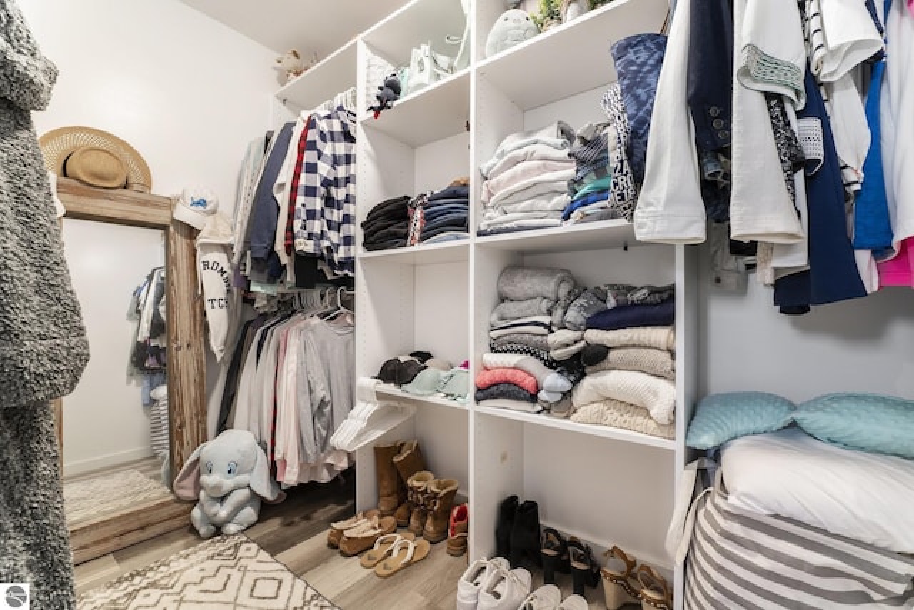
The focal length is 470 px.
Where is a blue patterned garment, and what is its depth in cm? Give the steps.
Pixel: (329, 192)
Edges: (330, 267), (332, 110)
Size in the image = √((332 - 330)² + (267 - 110)²) = 157 px
True size ≈ 62.3 cm
Depth = focal length × true size / size in the image = 470 × 62.3 / 157 = 186.5 cm
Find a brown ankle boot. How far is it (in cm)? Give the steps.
Pixel: (404, 473)
Edges: (402, 526), (412, 440)
Size in the image = √((412 - 402)² + (526 - 440)²) = 87 px
True size ≈ 35.3 cm
Depth = focal length × true size / size in the image = 470 × 35.3 / 87 = 190.7 cm
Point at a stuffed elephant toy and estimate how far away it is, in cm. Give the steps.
Pixel: (227, 483)
Edges: (202, 536), (250, 433)
Size in the image = √((250 - 202)² + (536 - 433)²) = 114 px
True size ≈ 44.4 cm
Depth = focal length × true size / size in the image = 470 × 44.4 / 114 = 183.1 cm
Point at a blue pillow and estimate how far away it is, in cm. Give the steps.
Pixel: (737, 417)
Edges: (689, 427), (793, 403)
Size in the image = √((793 - 689)² + (427 - 403)²) = 107 px
True size ≈ 27.9 cm
Depth = focal length × true size / size in the image = 470 × 27.9 / 107 = 122.6 cm
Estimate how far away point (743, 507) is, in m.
1.034
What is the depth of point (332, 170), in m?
1.880
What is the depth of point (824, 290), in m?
0.984
